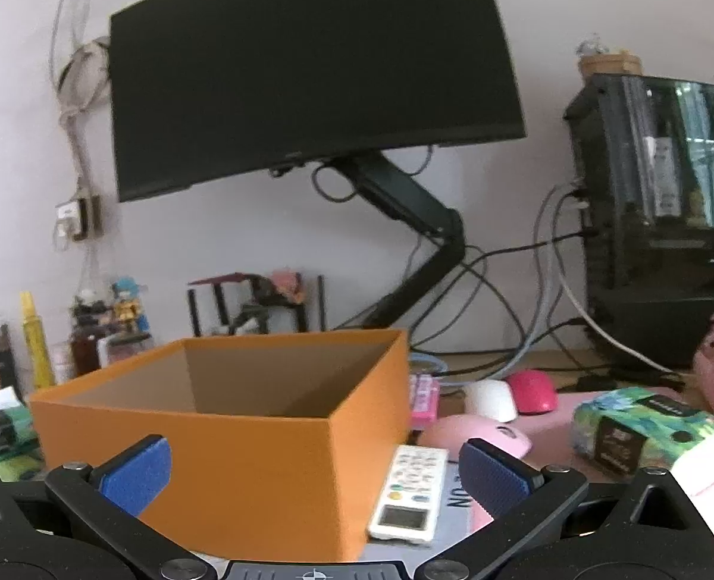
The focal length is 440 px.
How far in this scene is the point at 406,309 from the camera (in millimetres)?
777

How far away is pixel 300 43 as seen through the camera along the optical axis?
534 mm

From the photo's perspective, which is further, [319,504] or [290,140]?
[290,140]

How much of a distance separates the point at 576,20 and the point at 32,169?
4.428 ft

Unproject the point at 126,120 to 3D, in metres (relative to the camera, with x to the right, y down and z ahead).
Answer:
(-0.348, -0.273, 0.594)

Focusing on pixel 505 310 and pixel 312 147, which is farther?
pixel 505 310

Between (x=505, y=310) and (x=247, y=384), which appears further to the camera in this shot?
(x=505, y=310)

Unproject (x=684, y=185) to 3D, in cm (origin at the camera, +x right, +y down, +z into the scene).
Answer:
(48.3, -16.5, 51.5)

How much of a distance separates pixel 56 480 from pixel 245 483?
7.74 inches

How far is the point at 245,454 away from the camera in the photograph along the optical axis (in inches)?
9.67

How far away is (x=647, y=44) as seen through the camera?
2.090ft

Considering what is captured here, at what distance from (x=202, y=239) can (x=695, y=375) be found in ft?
2.922

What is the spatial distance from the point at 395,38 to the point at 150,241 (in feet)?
2.206

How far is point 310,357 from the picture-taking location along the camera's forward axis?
49.5 cm

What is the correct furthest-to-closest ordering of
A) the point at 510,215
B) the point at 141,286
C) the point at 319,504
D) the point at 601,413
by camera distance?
the point at 141,286
the point at 510,215
the point at 601,413
the point at 319,504

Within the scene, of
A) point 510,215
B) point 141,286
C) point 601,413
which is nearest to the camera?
point 601,413

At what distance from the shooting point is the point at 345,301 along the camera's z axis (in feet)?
2.708

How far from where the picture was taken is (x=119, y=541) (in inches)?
2.19

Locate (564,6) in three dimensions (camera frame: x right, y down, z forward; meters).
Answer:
(0.410, -0.550, 0.667)

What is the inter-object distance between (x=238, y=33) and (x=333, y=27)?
138 millimetres

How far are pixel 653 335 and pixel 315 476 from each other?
0.533 metres

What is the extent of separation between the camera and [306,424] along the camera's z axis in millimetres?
233

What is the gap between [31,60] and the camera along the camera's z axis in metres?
0.937
